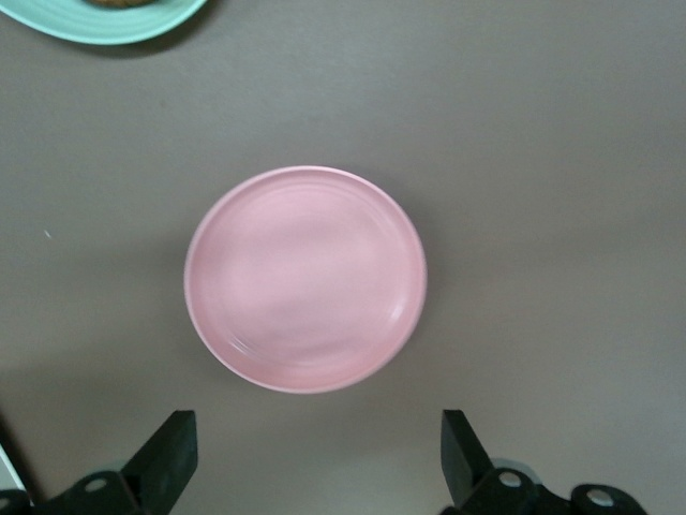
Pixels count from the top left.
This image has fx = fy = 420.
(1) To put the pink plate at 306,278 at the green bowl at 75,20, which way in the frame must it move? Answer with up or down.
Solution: Up
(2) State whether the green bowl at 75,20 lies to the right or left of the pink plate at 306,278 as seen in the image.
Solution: Left
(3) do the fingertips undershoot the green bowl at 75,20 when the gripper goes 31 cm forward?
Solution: No
